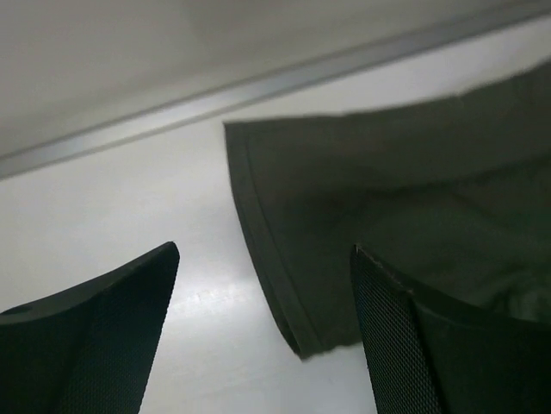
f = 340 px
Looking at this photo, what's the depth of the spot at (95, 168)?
34.8 cm
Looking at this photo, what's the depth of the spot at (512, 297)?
31.1 cm
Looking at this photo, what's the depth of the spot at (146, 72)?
31.3 cm
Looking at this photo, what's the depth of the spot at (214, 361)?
32.8 cm
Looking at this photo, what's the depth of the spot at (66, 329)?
7.0 cm
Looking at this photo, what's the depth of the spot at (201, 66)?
32.2 cm
